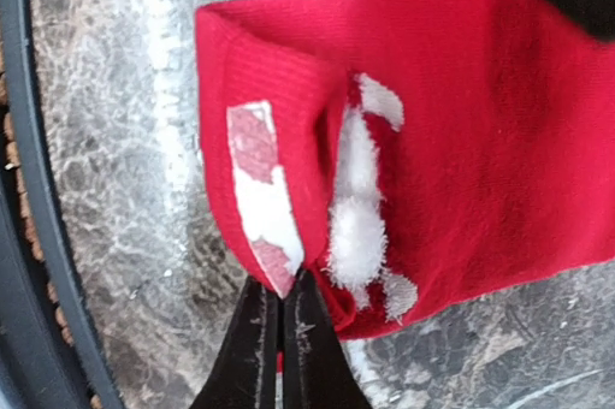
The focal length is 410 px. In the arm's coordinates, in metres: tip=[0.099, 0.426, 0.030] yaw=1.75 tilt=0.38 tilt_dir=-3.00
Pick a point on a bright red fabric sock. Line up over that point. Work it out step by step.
Bright red fabric sock: at (525, 164)
Where the gripper would land: (281, 248)
Gap right in the image: about 0.058 m
Gap up in the image: about 0.023 m
Image right, in the arm's axes = (cos(yaw), sin(yaw)) = (cos(1.75), sin(1.75)) = (-0.178, 0.984)
Image up, in the arm's axes = (-sin(yaw), cos(yaw)) = (-0.984, -0.178)
Move = gap right * image right + gap up * image up = 0.058 * (-0.178, 0.984) + 0.023 * (-0.984, -0.178) = (-0.033, 0.053) m
Target = tip + move = (0.099, 0.426) + (-0.033, 0.053) = (0.066, 0.479) m
Distance to move = sqrt((-0.033)^2 + 0.053^2) = 0.062 m
Lined up before moving (within 0.02 m)? 0.062 >= 0.02, so no
